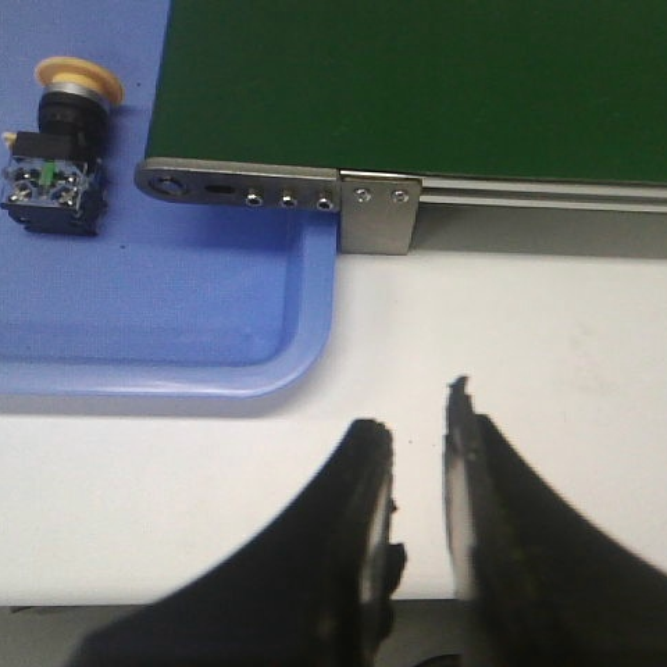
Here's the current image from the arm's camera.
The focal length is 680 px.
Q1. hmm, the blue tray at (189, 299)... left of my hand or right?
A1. left

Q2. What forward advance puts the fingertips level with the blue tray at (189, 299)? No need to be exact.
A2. ~0.19 metres

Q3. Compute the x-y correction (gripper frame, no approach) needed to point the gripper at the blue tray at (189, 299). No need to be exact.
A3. left: 0.10 metres; down: 0.03 metres

